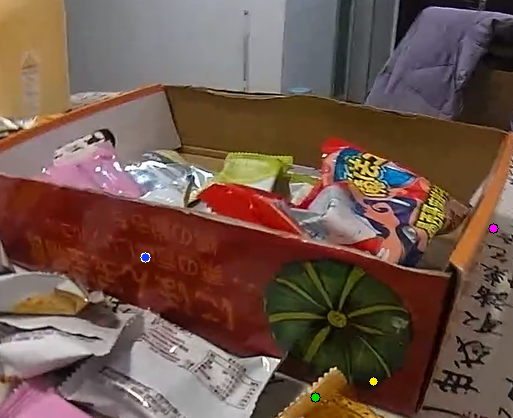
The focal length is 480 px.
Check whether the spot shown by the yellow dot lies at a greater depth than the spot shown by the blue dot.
no

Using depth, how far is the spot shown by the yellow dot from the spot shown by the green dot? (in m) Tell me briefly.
Looks like 0.037 m.

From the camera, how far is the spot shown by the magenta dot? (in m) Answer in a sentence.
That's 0.328 m.

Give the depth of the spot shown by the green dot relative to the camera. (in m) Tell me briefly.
0.146 m, roughly.

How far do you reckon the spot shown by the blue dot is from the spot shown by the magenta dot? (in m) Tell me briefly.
About 0.252 m, straight-line.

